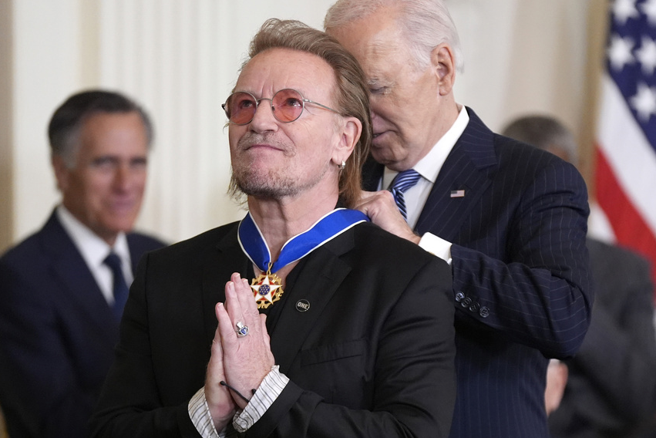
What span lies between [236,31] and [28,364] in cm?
361

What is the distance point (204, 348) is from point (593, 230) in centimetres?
777

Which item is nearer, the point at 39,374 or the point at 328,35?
the point at 328,35

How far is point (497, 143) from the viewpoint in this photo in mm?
5045

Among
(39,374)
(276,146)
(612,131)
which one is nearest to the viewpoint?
(276,146)

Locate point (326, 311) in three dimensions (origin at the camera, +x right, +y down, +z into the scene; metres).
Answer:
(0.00, 0.20, 4.13)

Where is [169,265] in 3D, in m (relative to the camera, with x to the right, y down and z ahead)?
(-0.36, 0.11, 4.49)

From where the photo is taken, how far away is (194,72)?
990cm

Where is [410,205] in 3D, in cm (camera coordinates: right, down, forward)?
(21, -3, 503)

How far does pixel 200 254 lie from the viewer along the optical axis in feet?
14.8

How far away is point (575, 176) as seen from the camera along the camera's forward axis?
188 inches

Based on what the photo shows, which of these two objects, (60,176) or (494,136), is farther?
(60,176)

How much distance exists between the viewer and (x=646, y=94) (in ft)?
39.2

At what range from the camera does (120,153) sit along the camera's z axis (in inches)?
317

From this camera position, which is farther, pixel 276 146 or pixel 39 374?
pixel 39 374

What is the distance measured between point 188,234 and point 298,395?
6277 millimetres

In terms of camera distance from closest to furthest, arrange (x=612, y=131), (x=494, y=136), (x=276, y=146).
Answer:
(x=276, y=146), (x=494, y=136), (x=612, y=131)

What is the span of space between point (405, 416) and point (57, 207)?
13.5 feet

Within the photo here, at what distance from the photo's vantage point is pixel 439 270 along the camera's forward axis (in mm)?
4189

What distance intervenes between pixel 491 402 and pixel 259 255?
684mm

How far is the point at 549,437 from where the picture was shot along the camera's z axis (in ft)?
15.9

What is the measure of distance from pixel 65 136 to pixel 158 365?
12.5 feet

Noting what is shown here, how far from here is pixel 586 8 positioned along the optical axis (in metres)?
12.5
